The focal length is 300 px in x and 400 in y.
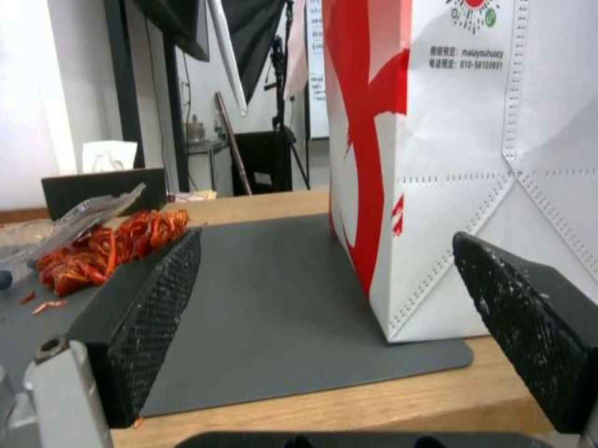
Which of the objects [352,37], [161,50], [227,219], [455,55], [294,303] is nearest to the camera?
[455,55]

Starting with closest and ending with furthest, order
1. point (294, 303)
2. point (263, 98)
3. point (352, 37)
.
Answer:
point (352, 37) < point (294, 303) < point (263, 98)

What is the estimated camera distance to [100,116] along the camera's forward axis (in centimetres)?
85.8

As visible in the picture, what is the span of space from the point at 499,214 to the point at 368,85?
0.389ft

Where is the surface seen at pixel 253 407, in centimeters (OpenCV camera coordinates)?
(-3.0, 8.9, 19.6)

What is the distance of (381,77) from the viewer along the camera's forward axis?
214 mm

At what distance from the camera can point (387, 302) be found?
0.23 m

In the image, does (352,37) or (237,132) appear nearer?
(352,37)

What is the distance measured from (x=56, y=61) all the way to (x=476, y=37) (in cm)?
88.0

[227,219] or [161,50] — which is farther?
[161,50]

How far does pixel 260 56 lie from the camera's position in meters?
1.32

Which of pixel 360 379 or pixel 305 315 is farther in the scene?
pixel 305 315

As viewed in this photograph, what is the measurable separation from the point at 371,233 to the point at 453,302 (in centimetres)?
7.2

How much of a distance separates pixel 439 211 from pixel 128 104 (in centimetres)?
92.1

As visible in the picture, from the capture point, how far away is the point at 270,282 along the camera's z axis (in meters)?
0.35

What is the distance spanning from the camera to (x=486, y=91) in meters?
0.20

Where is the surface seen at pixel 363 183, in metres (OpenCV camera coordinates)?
(0.054, -0.027, 0.260)

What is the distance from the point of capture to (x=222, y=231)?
537 mm

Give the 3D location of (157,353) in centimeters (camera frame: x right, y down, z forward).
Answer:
(-4.2, 2.8, 8.9)

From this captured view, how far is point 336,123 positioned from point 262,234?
0.24m

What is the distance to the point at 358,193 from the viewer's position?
0.892 feet

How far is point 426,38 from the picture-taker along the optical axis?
0.19 meters

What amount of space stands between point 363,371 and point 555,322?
14.9 cm
